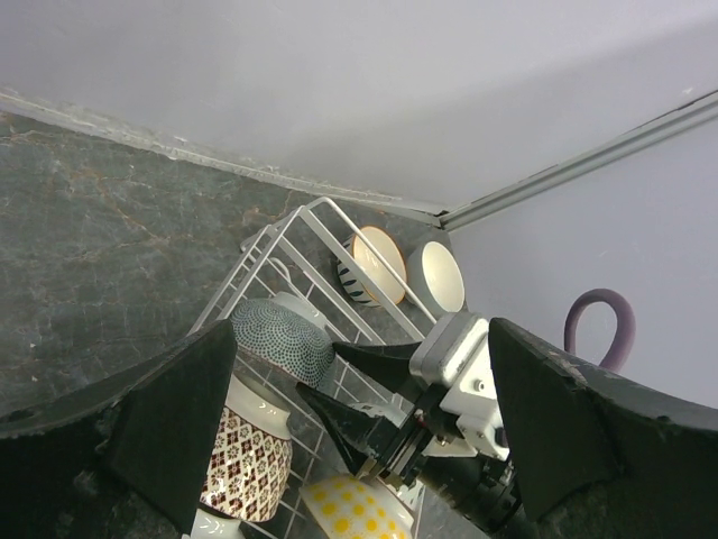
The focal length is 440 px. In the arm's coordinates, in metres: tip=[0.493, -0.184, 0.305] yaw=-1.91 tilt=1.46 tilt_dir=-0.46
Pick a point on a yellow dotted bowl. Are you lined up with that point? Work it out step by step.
Yellow dotted bowl: at (350, 508)
Where the gripper would land if lowered straight down: (74, 434)
Offset right in the picture ~ 0.174 m
Offset up in the picture ~ -0.047 m
Picture right, in the arm's axes = (cos(yaw), sin(yaw)) = (cos(-1.91), sin(-1.91)) = (-0.333, -0.943)
Picture up, in the arm's axes = (-sin(yaw), cos(yaw)) = (0.943, -0.333)
Move = offset right * picture right + offset up * picture up = 0.174 * (-0.333, -0.943) + (-0.047) * (0.943, -0.333) = (-0.102, -0.148) m
New position = tip + move = (0.493, -0.184) + (-0.102, -0.148) = (0.391, -0.332) m
Length of the move = sqrt((-0.102)**2 + (-0.148)**2) = 0.180 m
Lined up (within 0.02 m)? 0.180 >= 0.02, so no
